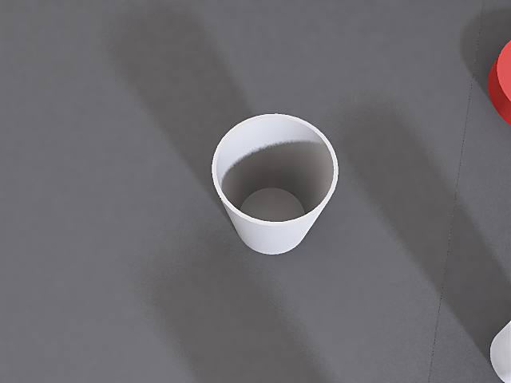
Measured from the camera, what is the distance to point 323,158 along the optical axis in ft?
1.449

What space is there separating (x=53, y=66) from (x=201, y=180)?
189 mm

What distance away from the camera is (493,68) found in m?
0.558

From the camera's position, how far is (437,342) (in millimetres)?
466

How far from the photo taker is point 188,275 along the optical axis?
489mm

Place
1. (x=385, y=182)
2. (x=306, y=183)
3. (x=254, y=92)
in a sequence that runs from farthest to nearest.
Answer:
(x=254, y=92)
(x=385, y=182)
(x=306, y=183)

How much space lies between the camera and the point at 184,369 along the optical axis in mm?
458

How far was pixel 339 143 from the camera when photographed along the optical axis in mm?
541

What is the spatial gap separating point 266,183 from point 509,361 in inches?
8.94

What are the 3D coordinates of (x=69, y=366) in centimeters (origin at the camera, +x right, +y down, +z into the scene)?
(-14.1, 13.3, 45.9)

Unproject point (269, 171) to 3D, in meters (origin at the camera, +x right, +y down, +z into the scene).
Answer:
(0.011, -0.017, 0.497)

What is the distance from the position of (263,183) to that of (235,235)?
0.165ft

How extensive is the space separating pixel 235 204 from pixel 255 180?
2.7cm

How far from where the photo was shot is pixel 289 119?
44.0cm

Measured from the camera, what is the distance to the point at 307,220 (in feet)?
1.362

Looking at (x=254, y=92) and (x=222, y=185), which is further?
(x=254, y=92)
